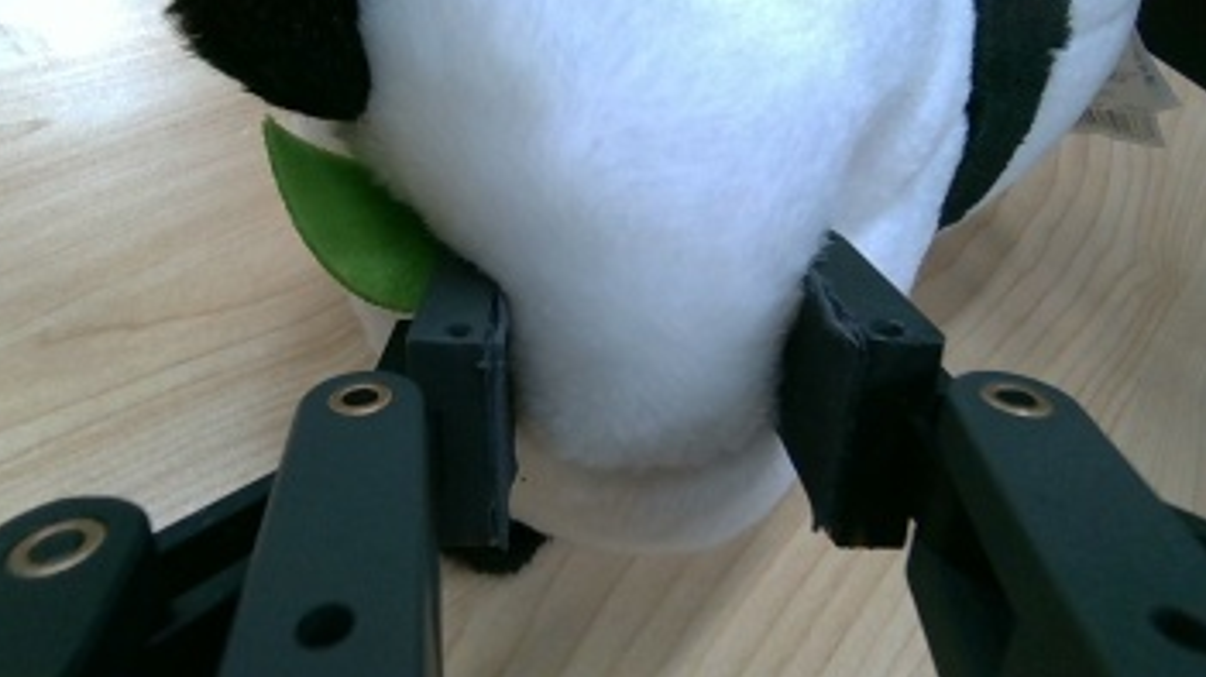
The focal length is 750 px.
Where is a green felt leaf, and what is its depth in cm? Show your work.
Location: (369, 238)
Endpoints: (309, 246), (373, 183)
Apparent size = sqrt((373 - 309)**2 + (246 - 183)**2) = 90 px
Actual size ~ 1.2 cm
Depth = focal length * actual size / apparent size = 750 * 1.2 / 90 = 10.0 cm
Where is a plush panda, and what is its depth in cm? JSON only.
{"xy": [661, 60], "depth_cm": 8.7}
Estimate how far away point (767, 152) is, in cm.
9.1
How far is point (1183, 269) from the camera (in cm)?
29.0
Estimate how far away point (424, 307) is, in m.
0.083
